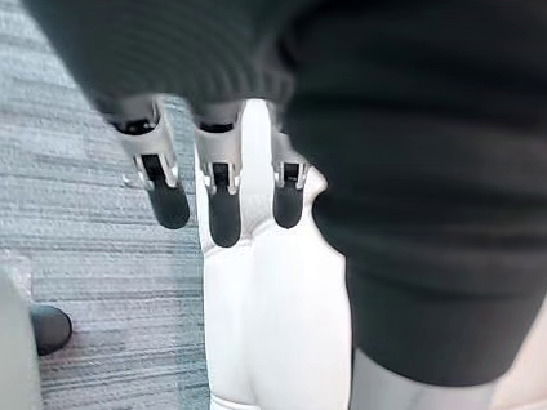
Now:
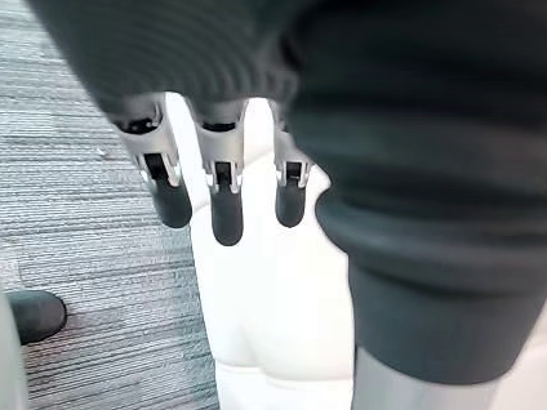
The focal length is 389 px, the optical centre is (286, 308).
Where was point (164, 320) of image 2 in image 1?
[164, 347]
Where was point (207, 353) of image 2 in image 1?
[202, 385]
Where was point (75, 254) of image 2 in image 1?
[88, 274]
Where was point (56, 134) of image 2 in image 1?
[85, 158]
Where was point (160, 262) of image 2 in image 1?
[168, 289]
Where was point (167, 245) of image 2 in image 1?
[176, 273]
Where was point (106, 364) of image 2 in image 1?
[101, 386]
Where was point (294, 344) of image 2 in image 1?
[301, 390]
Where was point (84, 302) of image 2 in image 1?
[90, 321]
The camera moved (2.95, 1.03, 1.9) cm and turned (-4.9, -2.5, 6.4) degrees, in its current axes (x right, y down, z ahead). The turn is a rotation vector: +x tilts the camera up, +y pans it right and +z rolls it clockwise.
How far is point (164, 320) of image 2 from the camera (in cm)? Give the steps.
Match in image 1: (164, 347)
Lens distortion: small
With the camera's turn undone = (164, 347) rotated by (4.9, 2.5, -6.4) degrees = (186, 326)
Disparity in x = 186 - 164 = 22 px
Pixels from centre = 186 - 286 = -100 px
Depth = (focal length · move right - pixels from centre · move ahead) / disparity = (389 · 2.95 - (-100) · 1.9) / 22 = (1147.55 - (-190)) / 22 = 1337.55 / 22 = 60.8 cm
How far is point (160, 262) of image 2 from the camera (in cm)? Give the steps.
Match in image 1: (168, 289)
Lens distortion: small
With the camera's turn undone = (168, 289) rotated by (4.9, 2.5, -6.4) degrees = (182, 268)
Disparity in x = 182 - 160 = 22 px
Pixels from centre = 182 - 286 = -104 px
Depth = (focal length · move right - pixels from centre · move ahead) / disparity = (389 · 2.95 - (-104) · 1.9) / 22 = (1147.55 - (-197.6)) / 22 = 1345.15 / 22 = 61.1 cm
